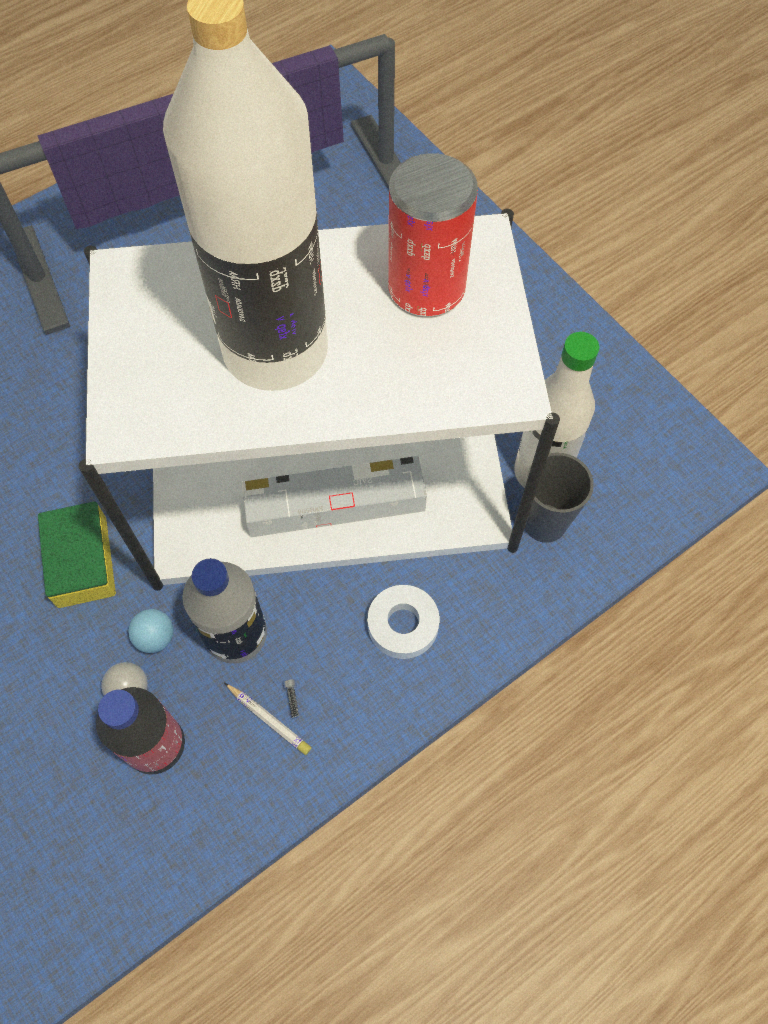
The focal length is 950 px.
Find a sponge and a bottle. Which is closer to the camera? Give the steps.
Sponge: at (76, 555), depth ≈ 95.1 cm
Bottle: at (249, 201), depth ≈ 58.0 cm
Depths: 58.0 < 95.1
Closer: bottle
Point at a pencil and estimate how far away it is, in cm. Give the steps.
Position in the image: (270, 720)
Edge pixels: (224, 682), (308, 751)
Size in pixels = √((308 − 224)² + (751 − 682)²) = 109 px
Actual size ≈ 10.8 cm
Distance = focal length × actual size / size in pixels = 950 × 10.8 / 109 = 94.1 cm
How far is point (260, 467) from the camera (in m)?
1.019
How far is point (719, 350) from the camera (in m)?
2.081
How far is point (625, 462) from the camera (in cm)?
104.0
